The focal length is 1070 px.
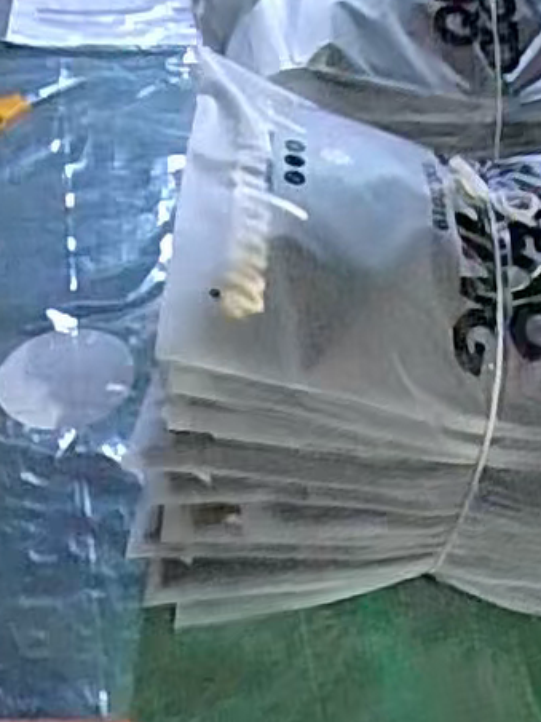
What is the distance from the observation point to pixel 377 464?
0.508m

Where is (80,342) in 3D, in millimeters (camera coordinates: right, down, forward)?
(-129, -13, 751)

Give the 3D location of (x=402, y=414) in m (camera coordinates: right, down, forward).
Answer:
(0.061, 0.024, 0.490)

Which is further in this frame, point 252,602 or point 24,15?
point 24,15

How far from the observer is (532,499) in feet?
1.736

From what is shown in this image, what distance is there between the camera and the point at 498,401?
19.92 inches

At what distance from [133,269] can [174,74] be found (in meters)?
0.311

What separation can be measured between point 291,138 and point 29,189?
405 millimetres

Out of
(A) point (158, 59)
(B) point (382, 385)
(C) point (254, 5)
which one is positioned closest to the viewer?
(B) point (382, 385)

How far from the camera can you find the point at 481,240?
0.531 meters

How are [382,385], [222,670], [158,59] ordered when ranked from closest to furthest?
[382,385] < [222,670] < [158,59]

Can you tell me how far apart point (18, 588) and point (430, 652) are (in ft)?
0.750

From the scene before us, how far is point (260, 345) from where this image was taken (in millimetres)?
464

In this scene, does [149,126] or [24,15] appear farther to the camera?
[24,15]

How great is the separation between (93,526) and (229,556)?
0.129m

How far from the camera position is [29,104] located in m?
0.957

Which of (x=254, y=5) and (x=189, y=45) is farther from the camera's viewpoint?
(x=189, y=45)

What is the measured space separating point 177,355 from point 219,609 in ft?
0.621

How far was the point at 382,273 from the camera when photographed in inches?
19.48

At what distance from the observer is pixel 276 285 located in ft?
1.558

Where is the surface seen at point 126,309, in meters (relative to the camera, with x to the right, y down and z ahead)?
(-0.102, -0.038, 0.780)

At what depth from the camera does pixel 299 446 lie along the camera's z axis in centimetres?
49.5

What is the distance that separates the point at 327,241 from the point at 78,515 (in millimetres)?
255
